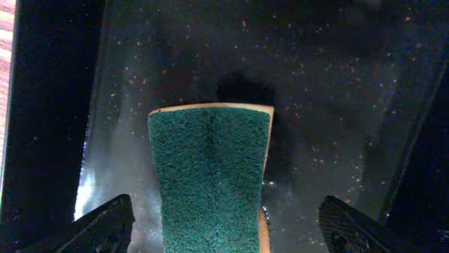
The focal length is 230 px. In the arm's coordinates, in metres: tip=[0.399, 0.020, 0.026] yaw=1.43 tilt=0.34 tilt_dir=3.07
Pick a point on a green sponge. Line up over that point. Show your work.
Green sponge: pixel (210, 175)
Spot straight below the gripper: (224, 196)
Gap right in the picture ≈ -0.006 m
Gap up in the picture ≈ 0.010 m
Picture right, in the arm's axes = (cos(yaw), sin(yaw)) = (cos(1.43), sin(1.43)) = (0.140, 0.990)
Picture up, in the arm's axes = (-sin(yaw), cos(yaw)) = (-0.990, 0.140)
Move = gap right × picture right + gap up × picture up = -0.006 × (0.140, 0.990) + 0.010 × (-0.990, 0.140) = (-0.011, -0.005) m
Target = tip + move = (0.399, 0.020) + (-0.011, -0.005) = (0.388, 0.015) m
Length of the move = √((-0.011)² + (-0.005)²) = 0.012 m
Already lined up (within 0.02 m)? 0.012 < 0.02, so yes
